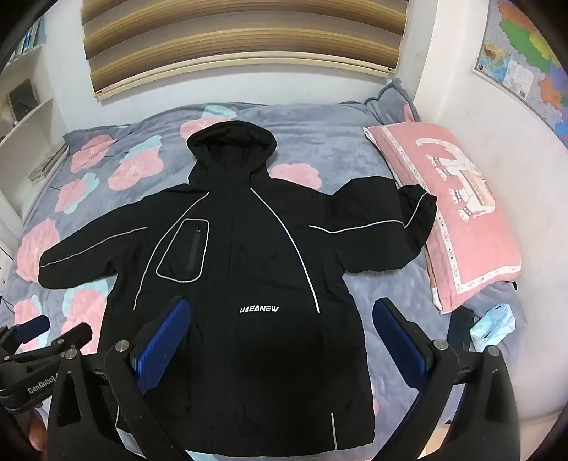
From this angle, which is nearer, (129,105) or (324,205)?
(324,205)

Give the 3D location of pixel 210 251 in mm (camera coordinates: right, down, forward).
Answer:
(-157, 32, 459)

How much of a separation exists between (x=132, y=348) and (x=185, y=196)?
539 mm

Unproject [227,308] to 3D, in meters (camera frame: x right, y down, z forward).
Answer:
(-0.103, 0.133, 0.386)

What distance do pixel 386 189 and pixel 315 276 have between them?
255 mm

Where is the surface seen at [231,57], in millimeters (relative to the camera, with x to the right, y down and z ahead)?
(-199, -699, 624)

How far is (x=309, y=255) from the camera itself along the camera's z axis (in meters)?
0.461

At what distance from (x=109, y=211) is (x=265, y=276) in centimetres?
52.3

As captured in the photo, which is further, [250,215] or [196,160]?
[196,160]

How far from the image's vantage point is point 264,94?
2.665ft

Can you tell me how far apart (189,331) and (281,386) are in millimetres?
194

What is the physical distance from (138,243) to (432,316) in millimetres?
710

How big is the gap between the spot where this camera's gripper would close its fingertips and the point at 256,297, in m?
0.288

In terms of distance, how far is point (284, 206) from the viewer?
0.537 m

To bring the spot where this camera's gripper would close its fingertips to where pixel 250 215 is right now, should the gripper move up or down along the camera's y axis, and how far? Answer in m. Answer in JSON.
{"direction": "up", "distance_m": 0.090}

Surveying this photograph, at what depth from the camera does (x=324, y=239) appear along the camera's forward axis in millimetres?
469

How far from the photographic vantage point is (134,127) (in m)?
0.755

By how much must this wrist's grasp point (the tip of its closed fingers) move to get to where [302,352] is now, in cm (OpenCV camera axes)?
(3.4, 16.2, 21.0)

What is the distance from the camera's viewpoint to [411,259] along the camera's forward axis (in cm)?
42.9

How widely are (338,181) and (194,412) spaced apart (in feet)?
2.172

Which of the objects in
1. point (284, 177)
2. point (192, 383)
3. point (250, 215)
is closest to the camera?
point (192, 383)

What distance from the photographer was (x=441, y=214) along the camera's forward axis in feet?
1.504

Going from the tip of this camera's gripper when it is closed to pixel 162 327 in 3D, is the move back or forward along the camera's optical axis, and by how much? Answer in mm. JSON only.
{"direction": "back", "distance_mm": 47}

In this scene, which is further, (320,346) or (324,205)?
(324,205)

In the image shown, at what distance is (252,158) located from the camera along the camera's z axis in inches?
23.83

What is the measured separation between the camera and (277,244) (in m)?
0.477

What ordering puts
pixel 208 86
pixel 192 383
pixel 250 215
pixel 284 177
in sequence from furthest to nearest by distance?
pixel 208 86 > pixel 284 177 > pixel 250 215 > pixel 192 383
